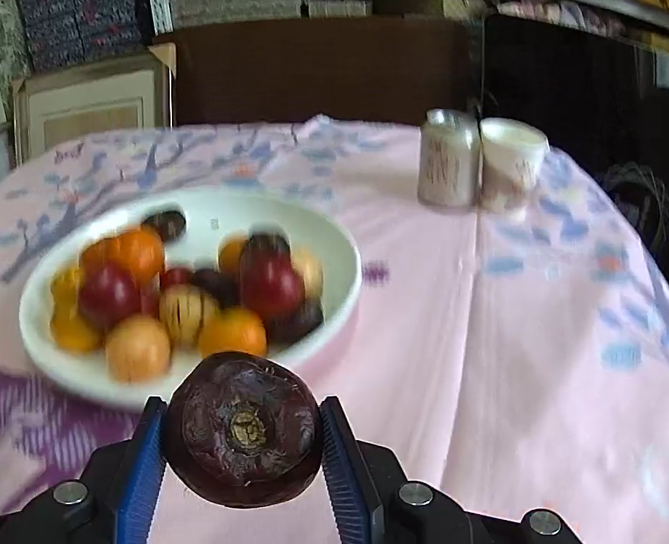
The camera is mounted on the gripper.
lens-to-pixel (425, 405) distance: 25 cm.
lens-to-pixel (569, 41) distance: 89 cm.
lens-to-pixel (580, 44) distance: 89 cm.
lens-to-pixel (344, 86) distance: 114 cm.
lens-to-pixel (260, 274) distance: 26 cm.
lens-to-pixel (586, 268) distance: 35 cm.
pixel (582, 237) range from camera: 40 cm.
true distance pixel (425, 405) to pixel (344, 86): 105 cm.
